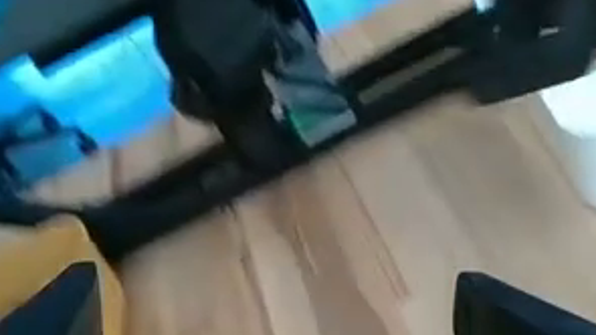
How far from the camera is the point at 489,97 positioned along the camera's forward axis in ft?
0.865

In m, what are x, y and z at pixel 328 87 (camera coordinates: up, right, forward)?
(0.071, 0.026, 0.595)

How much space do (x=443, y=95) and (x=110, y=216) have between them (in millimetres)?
310

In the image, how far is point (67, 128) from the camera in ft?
8.334

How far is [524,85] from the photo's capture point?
256mm

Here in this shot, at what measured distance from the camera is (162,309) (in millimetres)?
532

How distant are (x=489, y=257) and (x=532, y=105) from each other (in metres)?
0.140

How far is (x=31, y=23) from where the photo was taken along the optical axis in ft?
3.122

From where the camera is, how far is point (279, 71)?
0.609 m

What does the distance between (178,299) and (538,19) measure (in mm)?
374

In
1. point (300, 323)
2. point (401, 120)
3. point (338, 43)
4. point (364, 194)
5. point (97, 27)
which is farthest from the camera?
point (97, 27)

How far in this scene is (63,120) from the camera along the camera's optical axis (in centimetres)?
264.5

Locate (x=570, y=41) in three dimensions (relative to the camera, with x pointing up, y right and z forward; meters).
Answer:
(0.046, 0.100, 0.248)

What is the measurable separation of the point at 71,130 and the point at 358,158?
216.4 centimetres

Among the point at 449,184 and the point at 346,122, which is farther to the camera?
the point at 346,122

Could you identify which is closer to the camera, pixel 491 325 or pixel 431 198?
pixel 491 325

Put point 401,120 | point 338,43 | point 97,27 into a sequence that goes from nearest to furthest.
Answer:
1. point 401,120
2. point 338,43
3. point 97,27

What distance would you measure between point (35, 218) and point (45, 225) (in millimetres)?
11

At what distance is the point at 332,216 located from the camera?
20.75 inches

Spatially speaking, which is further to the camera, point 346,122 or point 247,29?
point 346,122

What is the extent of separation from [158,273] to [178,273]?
22 mm

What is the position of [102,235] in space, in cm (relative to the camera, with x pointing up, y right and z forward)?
(-6.1, -17.5, 57.6)

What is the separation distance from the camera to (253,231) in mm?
553
